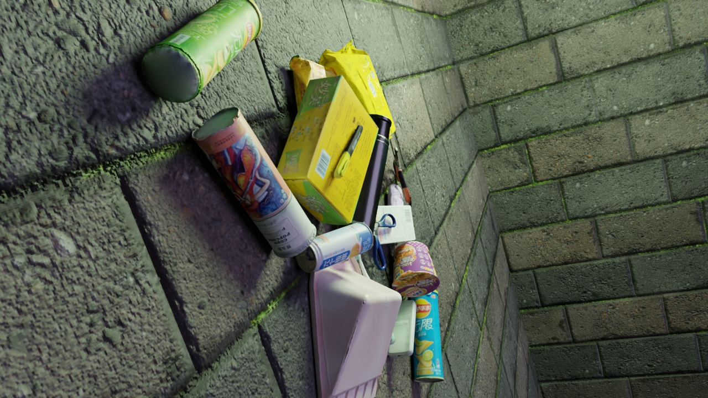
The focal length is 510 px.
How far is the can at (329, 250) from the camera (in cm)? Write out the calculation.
Opposite edges: (296, 260), (371, 232)
Real size parallel to the image plane ~ 13.3 cm
Size in pixels = sqrt((371 - 296)**2 + (260 - 232)**2) = 80 px
Depth = focal length * real size / size in pixels = 510 * 13.3 / 80 = 84.8 cm
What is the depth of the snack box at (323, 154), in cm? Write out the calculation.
Opposite edges: (347, 82), (309, 212)
Real size parallel to the image plane ~ 23.3 cm
Size in pixels = sqrt((347 - 309)**2 + (212 - 82)**2) = 135 px
Depth = focal length * real size / size in pixels = 510 * 23.3 / 135 = 88.0 cm
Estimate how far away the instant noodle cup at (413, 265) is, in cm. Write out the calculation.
Opposite edges: (414, 240), (414, 297)
Real size parallel to the image plane ~ 13.2 cm
Size in pixels = 297 - 240 = 57 px
Depth = focal length * real size / size in pixels = 510 * 13.2 / 57 = 118.1 cm
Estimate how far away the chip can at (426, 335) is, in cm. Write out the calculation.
Opposite edges: (423, 295), (429, 382)
Real size parallel to the image plane ~ 20.9 cm
Size in pixels = sqrt((429 - 423)**2 + (382 - 295)**2) = 87 px
Depth = focal length * real size / size in pixels = 510 * 20.9 / 87 = 122.5 cm
